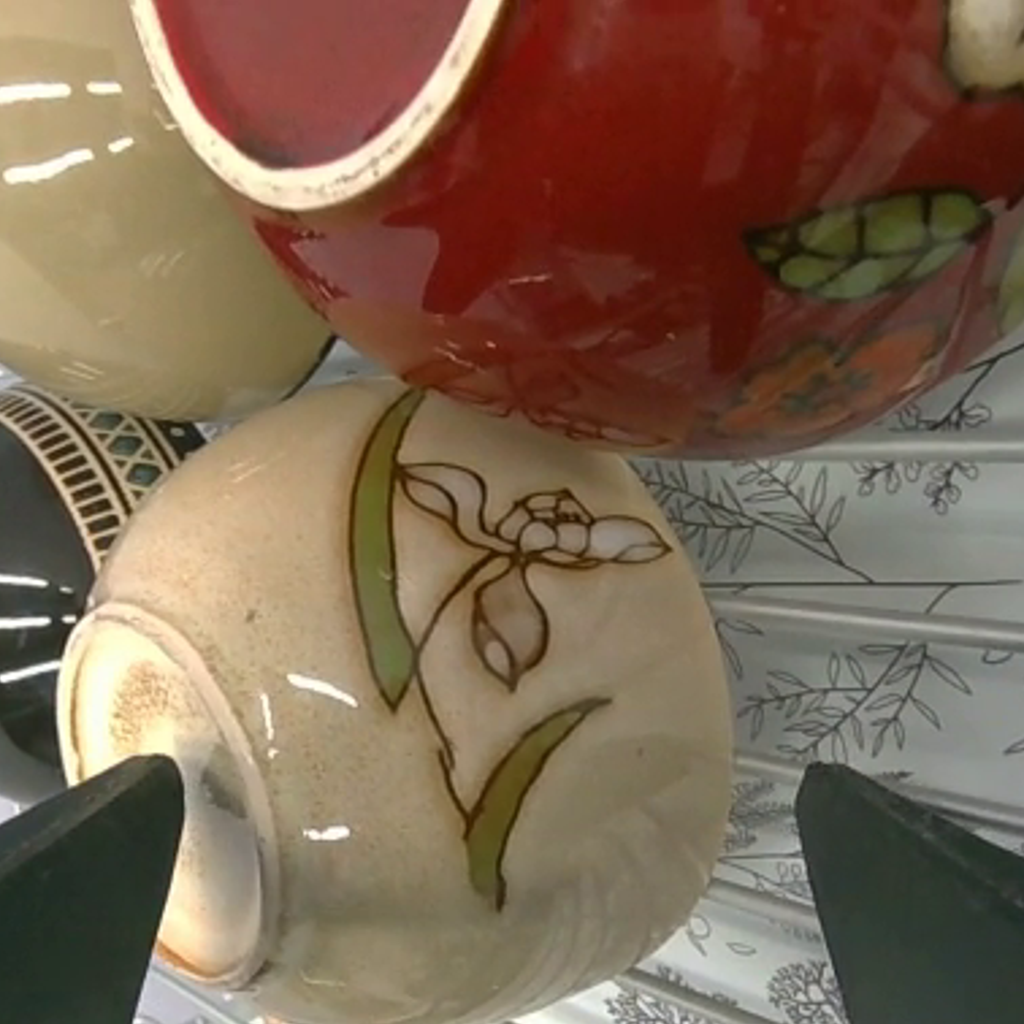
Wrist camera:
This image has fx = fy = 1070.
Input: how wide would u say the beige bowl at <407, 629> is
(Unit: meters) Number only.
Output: 0.081
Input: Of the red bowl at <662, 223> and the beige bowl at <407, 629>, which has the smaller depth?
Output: red bowl
